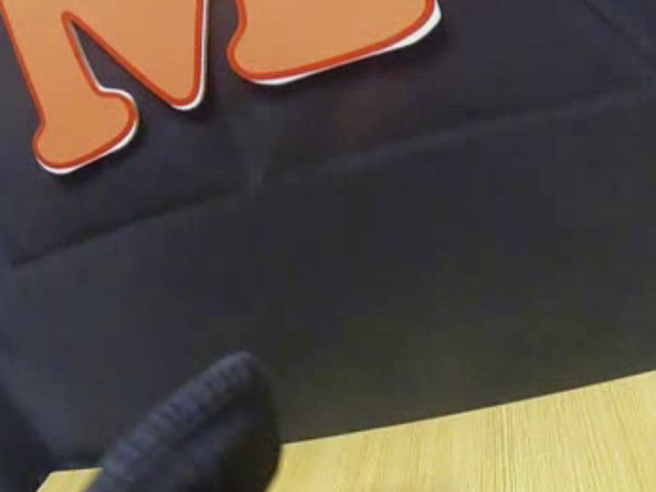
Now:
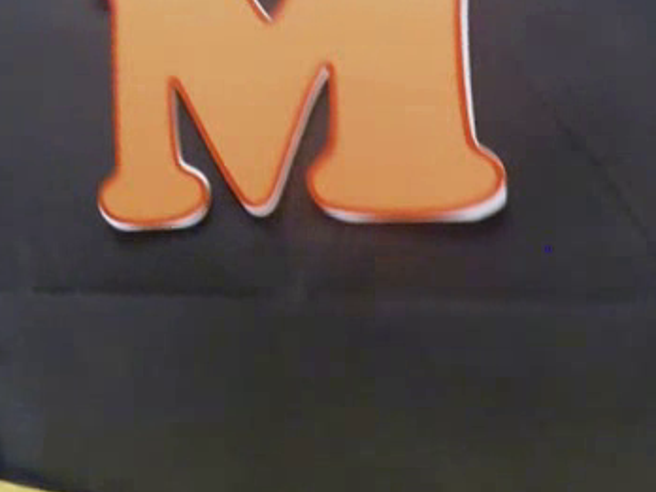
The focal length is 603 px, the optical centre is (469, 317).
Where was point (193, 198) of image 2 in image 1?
[123, 117]
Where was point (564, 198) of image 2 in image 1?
[507, 2]
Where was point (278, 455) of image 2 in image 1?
[299, 355]
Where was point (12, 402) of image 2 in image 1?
[34, 387]
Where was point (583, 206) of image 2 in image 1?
[529, 9]
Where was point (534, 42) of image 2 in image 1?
out of view
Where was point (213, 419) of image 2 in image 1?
[224, 336]
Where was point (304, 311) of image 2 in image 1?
[273, 196]
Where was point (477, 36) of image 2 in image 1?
out of view
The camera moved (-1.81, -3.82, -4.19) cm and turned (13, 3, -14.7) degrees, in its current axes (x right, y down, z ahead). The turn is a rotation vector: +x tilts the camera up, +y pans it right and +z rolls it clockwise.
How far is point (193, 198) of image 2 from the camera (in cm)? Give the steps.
Same point in image 1: (123, 117)
Lens distortion: too large to triangulate
Estimated depth ≈ 46.0 cm
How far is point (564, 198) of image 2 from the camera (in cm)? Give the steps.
Same point in image 1: (507, 2)
Lens distortion: too large to triangulate
Estimated depth ≈ 44.0 cm
